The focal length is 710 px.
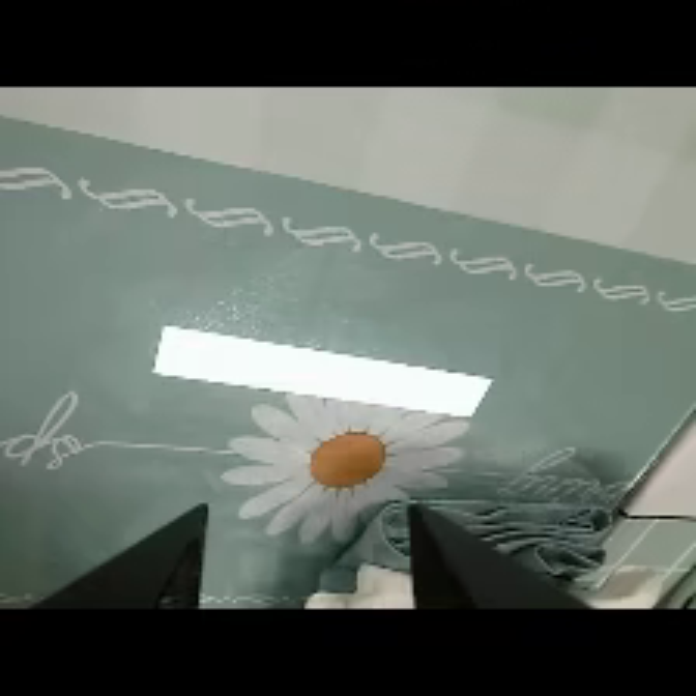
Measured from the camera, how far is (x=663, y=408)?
15.04 inches

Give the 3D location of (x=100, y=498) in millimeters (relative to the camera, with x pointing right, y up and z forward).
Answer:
(-98, -54, 347)

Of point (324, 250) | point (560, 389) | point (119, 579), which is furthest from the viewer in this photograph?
point (560, 389)

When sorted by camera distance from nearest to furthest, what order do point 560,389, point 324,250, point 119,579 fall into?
point 119,579, point 324,250, point 560,389

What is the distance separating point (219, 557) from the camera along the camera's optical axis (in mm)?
396

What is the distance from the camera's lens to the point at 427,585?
6.97 inches

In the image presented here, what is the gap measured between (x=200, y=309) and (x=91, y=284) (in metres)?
0.043

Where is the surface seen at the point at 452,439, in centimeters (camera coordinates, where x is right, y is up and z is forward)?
(7.7, -2.6, 36.7)

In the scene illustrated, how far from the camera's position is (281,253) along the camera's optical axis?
0.278m

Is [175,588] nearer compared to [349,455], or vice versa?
[175,588]

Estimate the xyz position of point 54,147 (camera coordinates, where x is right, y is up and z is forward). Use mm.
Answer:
(-82, 80, 236)

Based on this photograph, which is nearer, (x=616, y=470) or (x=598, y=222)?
(x=598, y=222)

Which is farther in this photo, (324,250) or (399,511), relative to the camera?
(399,511)

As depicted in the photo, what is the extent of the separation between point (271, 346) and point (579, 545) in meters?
0.225

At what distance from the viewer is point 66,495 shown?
341 millimetres

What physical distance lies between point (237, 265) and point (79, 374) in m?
0.082

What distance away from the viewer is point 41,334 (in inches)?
11.06

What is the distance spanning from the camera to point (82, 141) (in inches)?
9.31

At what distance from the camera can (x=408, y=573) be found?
0.354m

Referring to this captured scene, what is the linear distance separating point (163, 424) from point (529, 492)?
21.3 centimetres

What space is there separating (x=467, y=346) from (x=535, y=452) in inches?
3.68

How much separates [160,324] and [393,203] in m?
0.104

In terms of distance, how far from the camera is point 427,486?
38.7 cm
